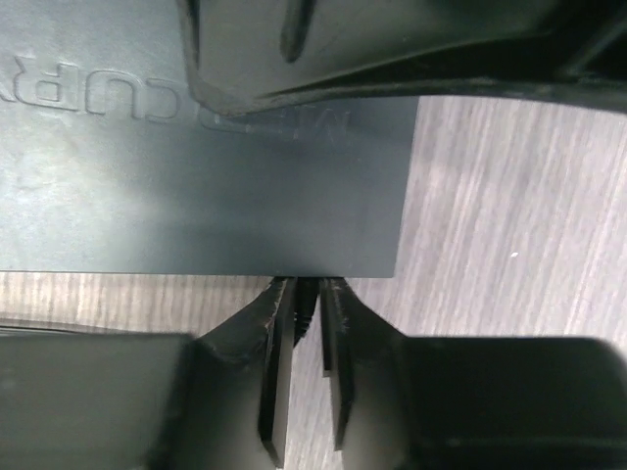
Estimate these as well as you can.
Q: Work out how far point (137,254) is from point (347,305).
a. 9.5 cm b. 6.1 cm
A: b
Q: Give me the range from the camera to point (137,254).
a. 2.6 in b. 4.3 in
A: b
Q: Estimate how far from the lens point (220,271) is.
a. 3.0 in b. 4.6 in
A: b
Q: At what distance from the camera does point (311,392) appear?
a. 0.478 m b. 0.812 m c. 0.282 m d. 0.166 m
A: d
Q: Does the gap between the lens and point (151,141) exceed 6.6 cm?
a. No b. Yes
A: b
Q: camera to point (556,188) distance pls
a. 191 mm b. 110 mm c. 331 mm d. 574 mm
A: a
